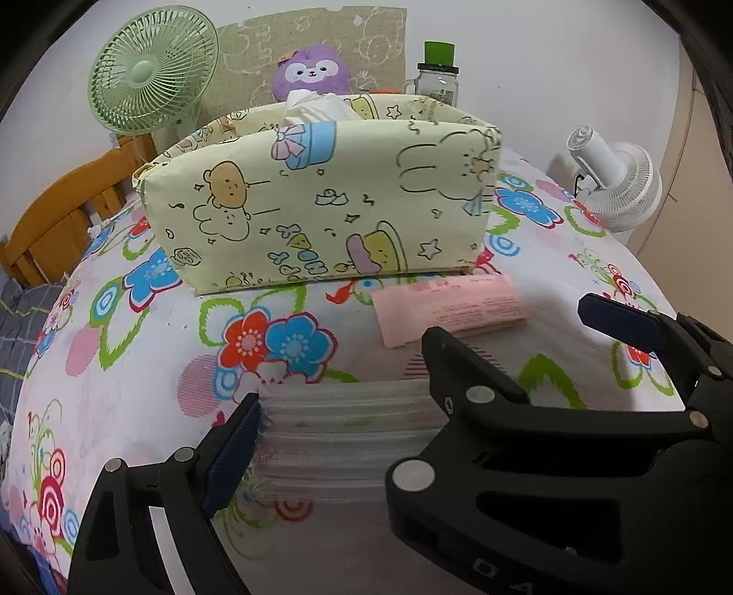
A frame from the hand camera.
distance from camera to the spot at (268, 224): 12.8 cm
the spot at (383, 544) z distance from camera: 8.7 cm
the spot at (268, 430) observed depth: 10.6 cm
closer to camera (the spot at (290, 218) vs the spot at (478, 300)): the spot at (290, 218)
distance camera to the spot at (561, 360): 13.6 cm
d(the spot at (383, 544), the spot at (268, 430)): 6.8 cm
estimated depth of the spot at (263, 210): 12.1 cm
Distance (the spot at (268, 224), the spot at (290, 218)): 1.2 cm
